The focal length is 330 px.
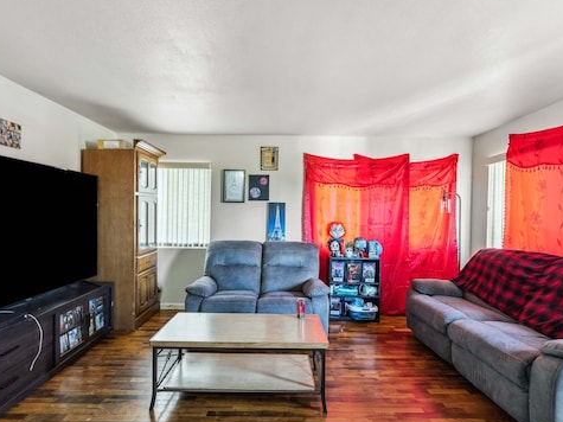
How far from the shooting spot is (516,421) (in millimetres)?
2030

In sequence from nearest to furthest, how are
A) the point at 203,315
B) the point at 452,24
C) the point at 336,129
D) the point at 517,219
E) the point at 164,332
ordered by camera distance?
the point at 452,24
the point at 164,332
the point at 203,315
the point at 517,219
the point at 336,129

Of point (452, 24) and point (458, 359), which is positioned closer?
point (452, 24)

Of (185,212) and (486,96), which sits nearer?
(486,96)

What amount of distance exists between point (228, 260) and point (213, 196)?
0.95 m

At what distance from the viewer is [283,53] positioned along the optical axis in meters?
2.09

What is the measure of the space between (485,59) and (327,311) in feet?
7.91

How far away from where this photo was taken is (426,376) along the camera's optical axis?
2574 millimetres

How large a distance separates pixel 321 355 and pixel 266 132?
9.26 feet

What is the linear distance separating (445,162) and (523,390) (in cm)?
290

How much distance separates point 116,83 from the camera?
8.38 ft

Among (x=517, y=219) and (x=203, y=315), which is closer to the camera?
(x=203, y=315)

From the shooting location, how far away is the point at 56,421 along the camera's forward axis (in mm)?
1910

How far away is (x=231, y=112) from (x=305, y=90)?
90 centimetres

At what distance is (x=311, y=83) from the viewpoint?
2.58 metres

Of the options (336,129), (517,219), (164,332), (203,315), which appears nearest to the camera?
(164,332)

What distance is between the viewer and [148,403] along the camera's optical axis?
211 cm

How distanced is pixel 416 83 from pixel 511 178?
1.70 m

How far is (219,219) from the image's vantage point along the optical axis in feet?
14.0

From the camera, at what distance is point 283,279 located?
3.68m

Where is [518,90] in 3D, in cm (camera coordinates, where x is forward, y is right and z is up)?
(270, 190, 96)

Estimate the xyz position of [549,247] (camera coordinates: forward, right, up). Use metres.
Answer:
(2.97, 2.36, -0.32)

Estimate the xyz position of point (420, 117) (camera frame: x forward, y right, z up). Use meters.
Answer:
(3.45, 1.43, 0.96)
